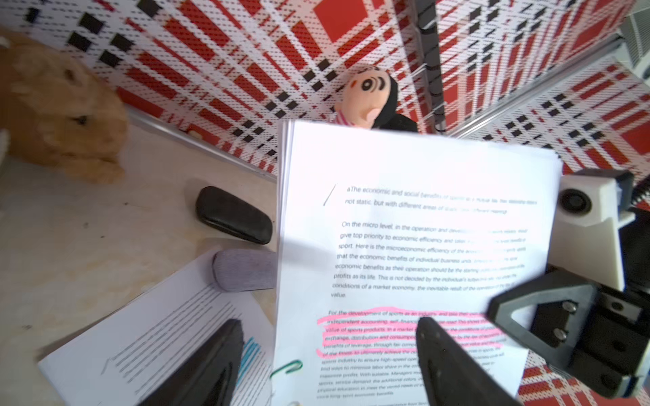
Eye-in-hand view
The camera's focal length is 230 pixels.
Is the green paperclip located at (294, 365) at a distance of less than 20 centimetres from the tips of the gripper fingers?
yes
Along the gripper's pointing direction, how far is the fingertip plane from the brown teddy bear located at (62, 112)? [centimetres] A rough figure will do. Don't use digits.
sixteen centimetres
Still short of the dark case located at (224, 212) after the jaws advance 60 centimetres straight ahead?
no
